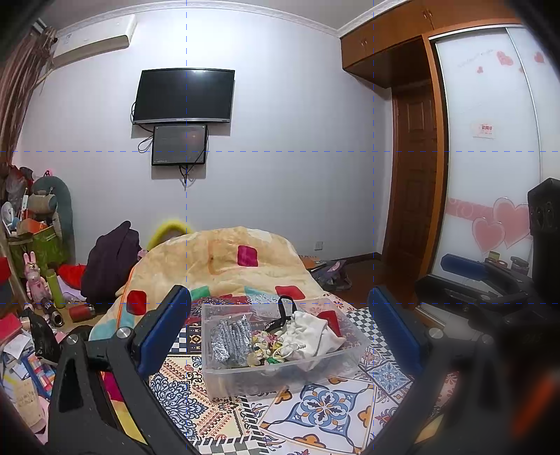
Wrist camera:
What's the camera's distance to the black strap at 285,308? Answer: 0.397 meters
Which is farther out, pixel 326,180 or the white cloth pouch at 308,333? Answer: pixel 326,180
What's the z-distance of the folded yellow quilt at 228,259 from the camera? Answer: 0.802 meters
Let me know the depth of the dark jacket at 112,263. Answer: 0.645 meters
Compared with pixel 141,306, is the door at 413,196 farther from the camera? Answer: yes
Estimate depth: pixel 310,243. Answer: 1.989 meters
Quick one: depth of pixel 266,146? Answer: 1.611 meters
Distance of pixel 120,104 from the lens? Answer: 1.074 meters
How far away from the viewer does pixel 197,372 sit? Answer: 0.272 meters
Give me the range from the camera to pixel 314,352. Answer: 0.277 meters
